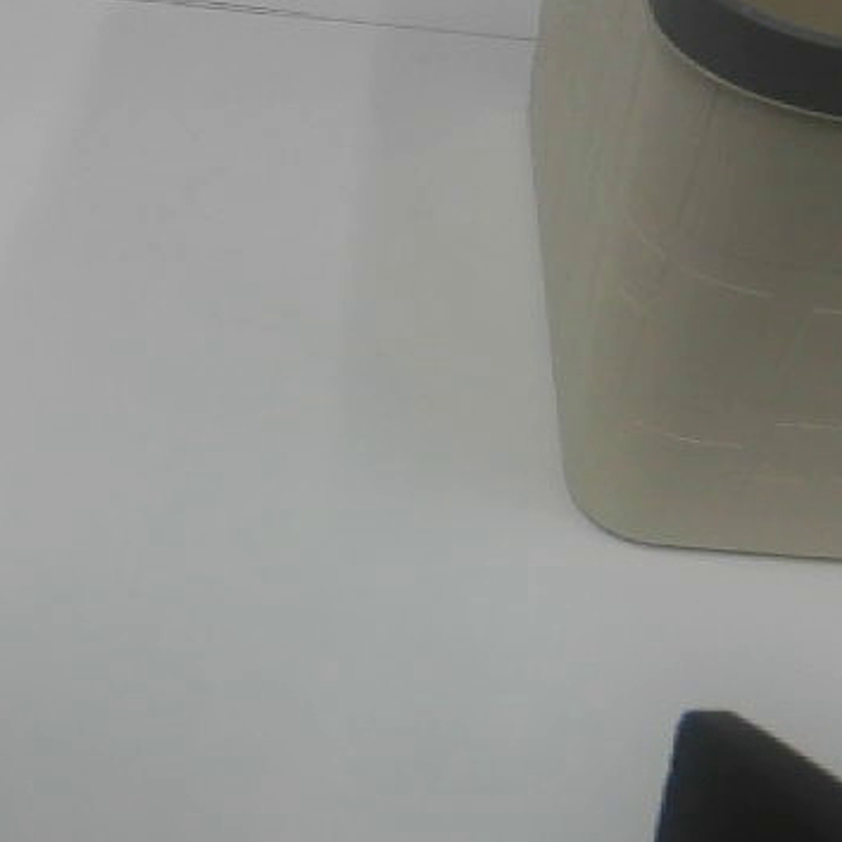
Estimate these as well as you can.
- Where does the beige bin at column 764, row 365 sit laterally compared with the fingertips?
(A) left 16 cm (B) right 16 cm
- B
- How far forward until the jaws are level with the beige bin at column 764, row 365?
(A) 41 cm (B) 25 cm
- B
